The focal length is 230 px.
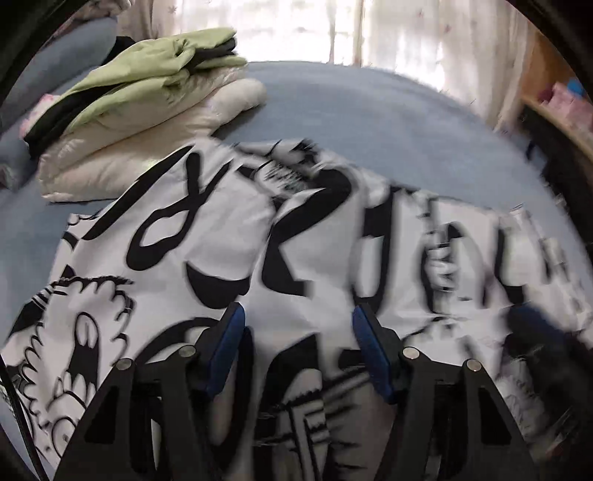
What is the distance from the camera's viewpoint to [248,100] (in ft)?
0.770

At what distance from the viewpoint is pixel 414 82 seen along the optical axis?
1.935 ft

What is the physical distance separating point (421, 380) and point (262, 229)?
0.099 meters

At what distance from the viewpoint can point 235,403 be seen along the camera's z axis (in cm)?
7.5

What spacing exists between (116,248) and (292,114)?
0.706 feet

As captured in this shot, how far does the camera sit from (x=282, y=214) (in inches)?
4.78

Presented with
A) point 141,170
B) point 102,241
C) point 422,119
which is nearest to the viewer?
point 102,241

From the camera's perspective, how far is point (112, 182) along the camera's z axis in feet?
0.411

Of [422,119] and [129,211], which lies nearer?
[129,211]

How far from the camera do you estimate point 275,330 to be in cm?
9.2

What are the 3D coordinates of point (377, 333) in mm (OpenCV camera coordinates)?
(33, 33, 82)

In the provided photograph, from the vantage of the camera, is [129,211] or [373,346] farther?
[129,211]

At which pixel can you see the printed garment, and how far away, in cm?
(230, 237), 11.4 cm

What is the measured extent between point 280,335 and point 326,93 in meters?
0.347

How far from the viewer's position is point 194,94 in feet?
0.602

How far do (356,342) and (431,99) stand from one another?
668 millimetres

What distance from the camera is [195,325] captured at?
91 mm

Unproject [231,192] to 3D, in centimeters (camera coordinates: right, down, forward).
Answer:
(-3.7, -3.4, 12.9)

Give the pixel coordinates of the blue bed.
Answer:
(371, 122)
